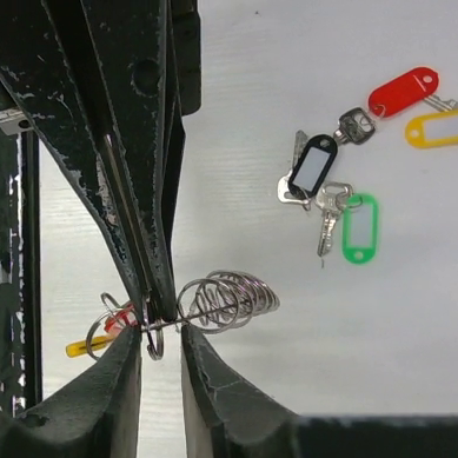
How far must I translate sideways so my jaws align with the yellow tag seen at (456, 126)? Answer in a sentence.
Measured sideways from the fingers, the position of the yellow tag seen at (456, 126) is 7.7 in right.
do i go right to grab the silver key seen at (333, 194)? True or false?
True.
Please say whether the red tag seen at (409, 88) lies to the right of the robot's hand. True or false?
True.
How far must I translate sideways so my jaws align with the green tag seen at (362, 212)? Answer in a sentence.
The left/right gap between the gripper fingers and the green tag seen at (362, 212) measures 5.4 in right.
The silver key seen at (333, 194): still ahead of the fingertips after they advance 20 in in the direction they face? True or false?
False.
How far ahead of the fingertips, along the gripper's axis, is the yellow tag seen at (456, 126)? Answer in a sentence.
The along-axis distance from the fingertips to the yellow tag seen at (456, 126) works out to 7.5 in.
